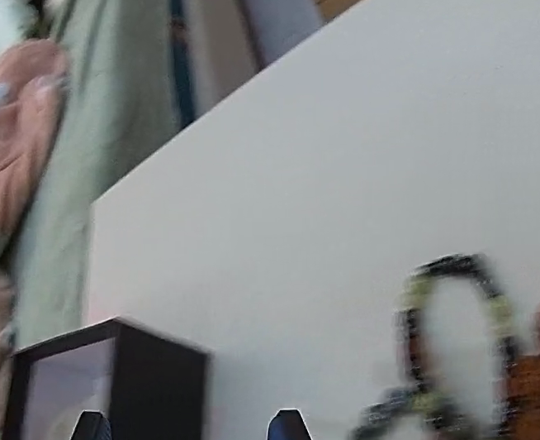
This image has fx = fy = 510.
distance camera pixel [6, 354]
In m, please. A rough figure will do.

0.40 m

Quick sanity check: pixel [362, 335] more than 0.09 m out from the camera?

yes

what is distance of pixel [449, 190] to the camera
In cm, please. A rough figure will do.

20 cm

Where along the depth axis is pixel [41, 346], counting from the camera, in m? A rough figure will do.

0.24 m

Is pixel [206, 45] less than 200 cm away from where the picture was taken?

yes

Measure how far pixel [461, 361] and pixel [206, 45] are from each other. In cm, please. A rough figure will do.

75 cm

